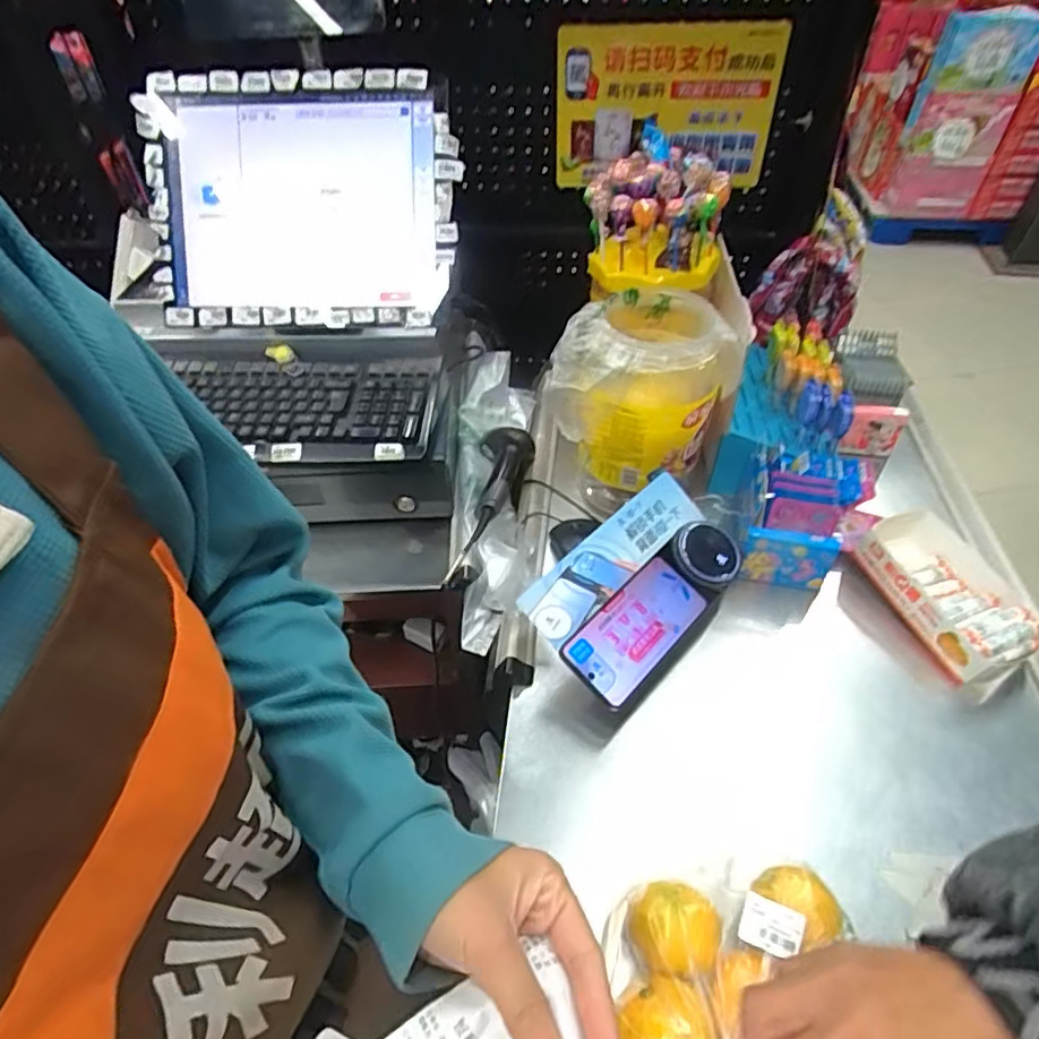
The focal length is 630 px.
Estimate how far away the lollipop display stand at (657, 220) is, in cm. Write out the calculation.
Opposite edges: (654, 122), (654, 287)
Actual size ≈ 18.3 cm
Size in pixels = 287 − 122 = 165 px
Depth = focal length × actual size ÷ size in pixels = 630 × 18.3 ÷ 165 = 69.9 cm
